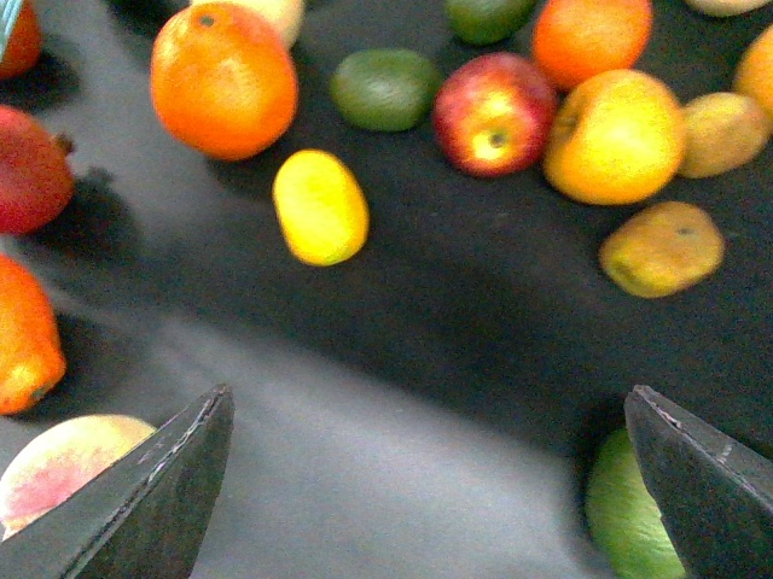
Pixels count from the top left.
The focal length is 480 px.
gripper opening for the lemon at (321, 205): 58 millimeters.
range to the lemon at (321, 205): 301 millimeters.
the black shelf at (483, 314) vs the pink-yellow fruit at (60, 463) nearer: The pink-yellow fruit.
